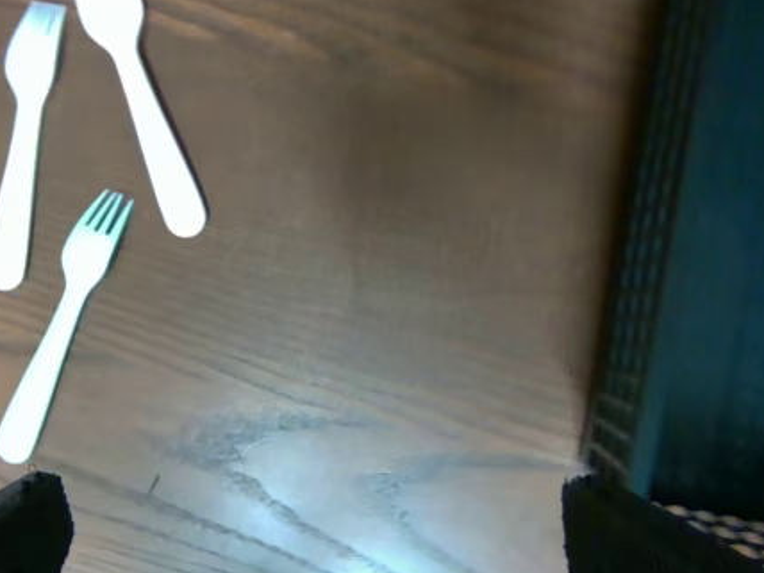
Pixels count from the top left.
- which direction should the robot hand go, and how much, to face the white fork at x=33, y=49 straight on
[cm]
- 15.2 cm to the left, 5.7 cm up.
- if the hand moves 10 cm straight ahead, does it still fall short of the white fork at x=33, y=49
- Yes.
